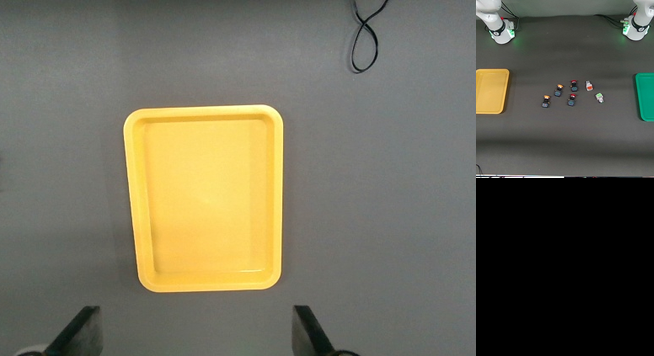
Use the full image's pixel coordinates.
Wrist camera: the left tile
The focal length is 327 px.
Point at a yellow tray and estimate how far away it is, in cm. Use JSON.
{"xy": [205, 197], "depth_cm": 59.5}
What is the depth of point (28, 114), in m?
0.563
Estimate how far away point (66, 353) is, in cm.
11.7
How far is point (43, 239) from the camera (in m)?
0.620
